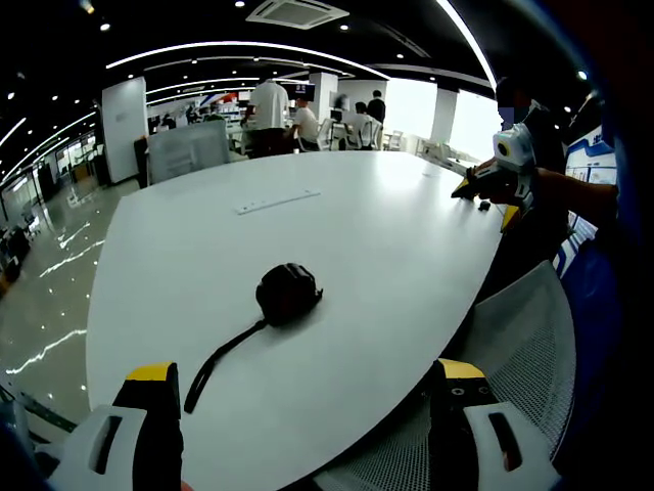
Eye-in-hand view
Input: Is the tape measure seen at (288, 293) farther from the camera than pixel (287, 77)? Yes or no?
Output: No
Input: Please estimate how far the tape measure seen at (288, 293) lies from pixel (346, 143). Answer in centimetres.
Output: 385.0 centimetres
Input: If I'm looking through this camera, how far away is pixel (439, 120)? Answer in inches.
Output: 145.0 inches
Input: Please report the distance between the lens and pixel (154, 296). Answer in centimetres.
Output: 32.3 centimetres
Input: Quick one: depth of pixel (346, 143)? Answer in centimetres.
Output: 345.8 centimetres
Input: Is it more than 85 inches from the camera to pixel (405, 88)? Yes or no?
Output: Yes
